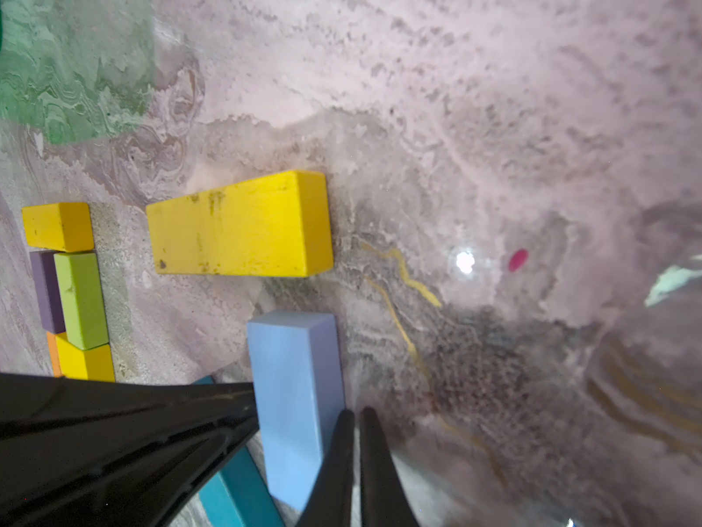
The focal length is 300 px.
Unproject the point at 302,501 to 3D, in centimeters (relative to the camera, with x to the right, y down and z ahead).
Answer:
(-1.6, 7.2, 9.8)

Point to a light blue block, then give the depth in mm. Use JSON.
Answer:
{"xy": [297, 401], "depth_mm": 93}

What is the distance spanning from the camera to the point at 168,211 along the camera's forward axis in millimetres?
120

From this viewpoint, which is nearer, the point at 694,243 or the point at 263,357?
the point at 694,243

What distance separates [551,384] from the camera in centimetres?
6.8

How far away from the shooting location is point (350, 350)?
98 millimetres

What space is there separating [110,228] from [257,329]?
15.5cm

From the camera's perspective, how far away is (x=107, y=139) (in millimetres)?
172

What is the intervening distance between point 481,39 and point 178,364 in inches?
7.35

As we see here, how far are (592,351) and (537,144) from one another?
0.043 m

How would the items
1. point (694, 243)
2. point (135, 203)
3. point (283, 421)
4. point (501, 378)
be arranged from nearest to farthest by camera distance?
point (694, 243), point (501, 378), point (283, 421), point (135, 203)

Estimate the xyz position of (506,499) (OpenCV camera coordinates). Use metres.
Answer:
(0.041, 0.057, 0.078)

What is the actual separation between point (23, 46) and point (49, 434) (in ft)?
0.990

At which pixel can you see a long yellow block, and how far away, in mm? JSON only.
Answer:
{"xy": [238, 226], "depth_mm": 97}

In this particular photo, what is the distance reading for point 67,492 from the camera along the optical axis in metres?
0.074

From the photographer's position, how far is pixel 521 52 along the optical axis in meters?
0.062

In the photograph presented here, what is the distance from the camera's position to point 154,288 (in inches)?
6.55

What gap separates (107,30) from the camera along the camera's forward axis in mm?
154

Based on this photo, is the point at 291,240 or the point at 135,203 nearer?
the point at 291,240
